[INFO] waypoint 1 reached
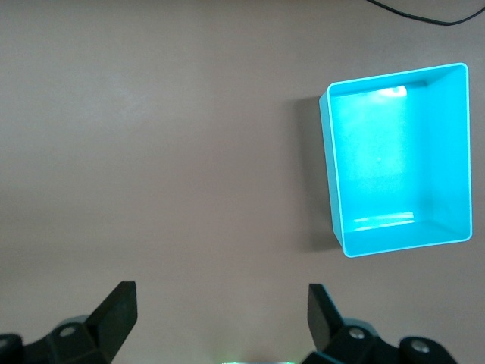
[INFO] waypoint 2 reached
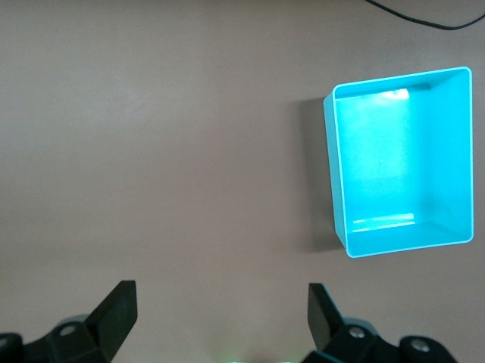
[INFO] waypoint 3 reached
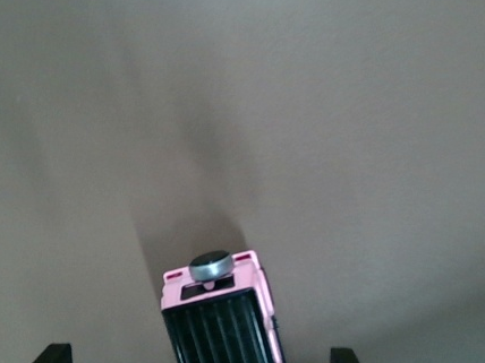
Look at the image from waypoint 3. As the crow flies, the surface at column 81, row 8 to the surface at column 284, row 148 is 13 centimeters.
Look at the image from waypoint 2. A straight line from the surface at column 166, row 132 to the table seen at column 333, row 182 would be 36 centimeters long.
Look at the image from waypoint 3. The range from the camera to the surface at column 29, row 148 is 23 centimeters.
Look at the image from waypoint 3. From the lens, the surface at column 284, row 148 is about 23 centimeters away.
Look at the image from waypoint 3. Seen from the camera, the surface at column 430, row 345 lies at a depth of 24 centimeters.
